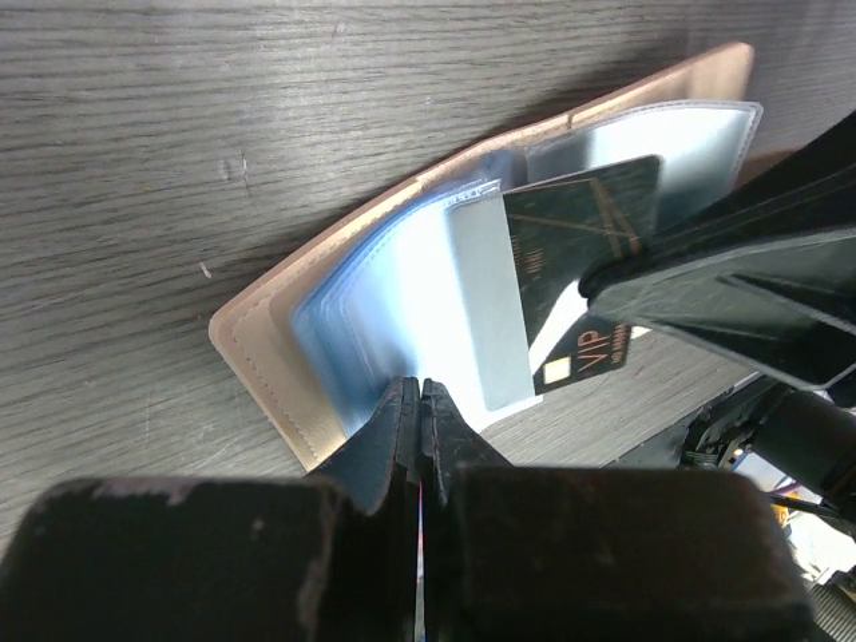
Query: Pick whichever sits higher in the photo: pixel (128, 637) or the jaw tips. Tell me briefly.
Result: The jaw tips are higher in the photo.
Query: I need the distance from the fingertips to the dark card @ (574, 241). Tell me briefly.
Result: I estimate 0.059 m.
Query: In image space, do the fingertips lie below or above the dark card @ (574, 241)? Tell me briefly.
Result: The fingertips appear below the dark card @ (574, 241) in the photo.
